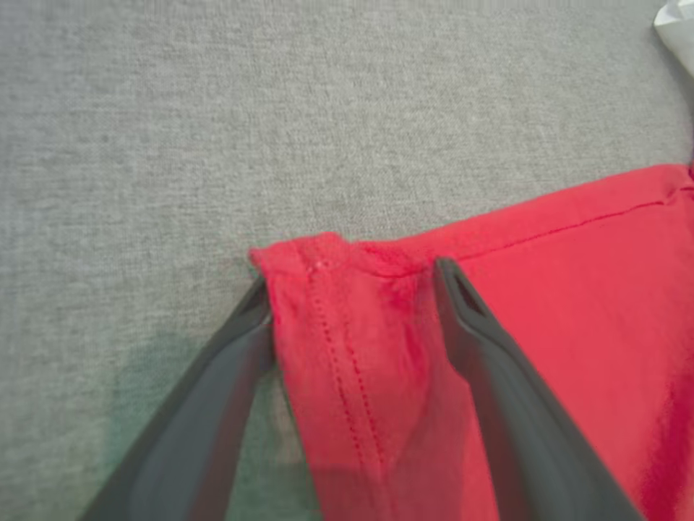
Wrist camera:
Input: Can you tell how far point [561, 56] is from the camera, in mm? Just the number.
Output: 161
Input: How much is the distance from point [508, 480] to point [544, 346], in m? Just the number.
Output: 0.067
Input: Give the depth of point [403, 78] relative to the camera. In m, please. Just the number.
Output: 0.128
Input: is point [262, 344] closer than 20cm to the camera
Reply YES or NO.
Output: YES
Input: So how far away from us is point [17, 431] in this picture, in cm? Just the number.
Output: 7.4
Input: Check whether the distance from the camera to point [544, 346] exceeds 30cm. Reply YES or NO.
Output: NO
